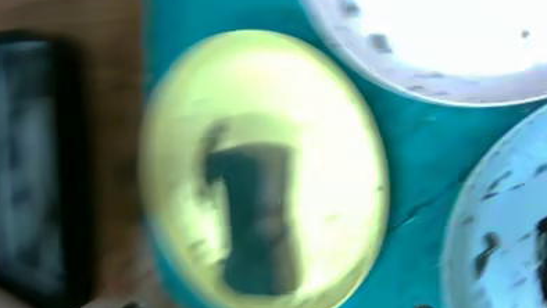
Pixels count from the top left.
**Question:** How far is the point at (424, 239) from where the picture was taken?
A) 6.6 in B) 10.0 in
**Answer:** B

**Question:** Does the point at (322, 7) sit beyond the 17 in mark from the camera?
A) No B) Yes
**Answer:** A

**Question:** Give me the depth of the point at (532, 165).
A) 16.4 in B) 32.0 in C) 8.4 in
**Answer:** C

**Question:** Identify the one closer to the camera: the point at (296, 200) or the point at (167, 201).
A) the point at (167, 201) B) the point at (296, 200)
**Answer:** B

